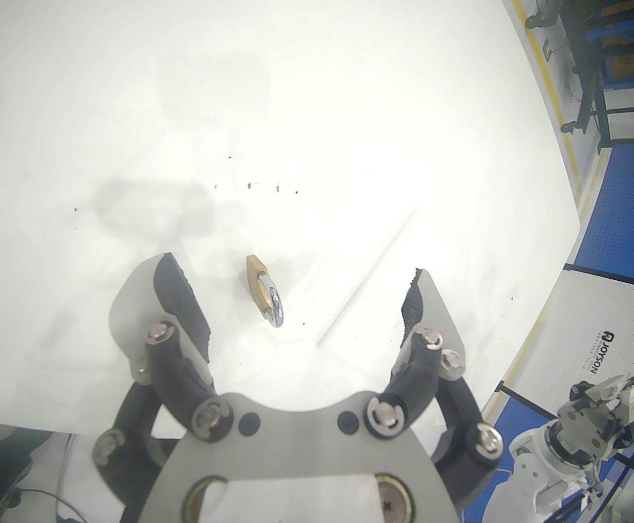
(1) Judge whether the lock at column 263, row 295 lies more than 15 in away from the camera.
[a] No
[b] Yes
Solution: [a] No
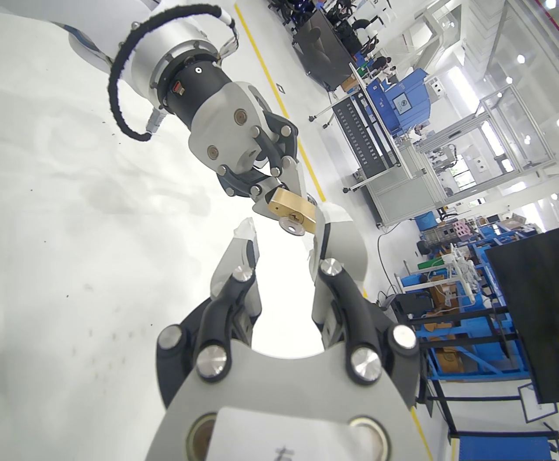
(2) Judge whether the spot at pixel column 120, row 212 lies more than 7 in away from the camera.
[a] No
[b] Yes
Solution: [b] Yes
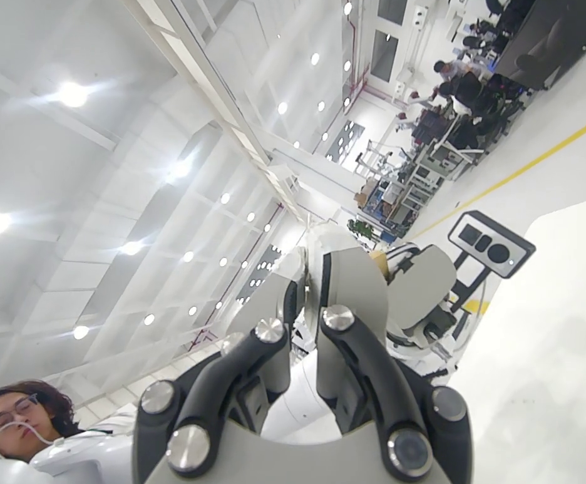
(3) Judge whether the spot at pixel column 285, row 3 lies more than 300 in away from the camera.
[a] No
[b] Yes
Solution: [a] No
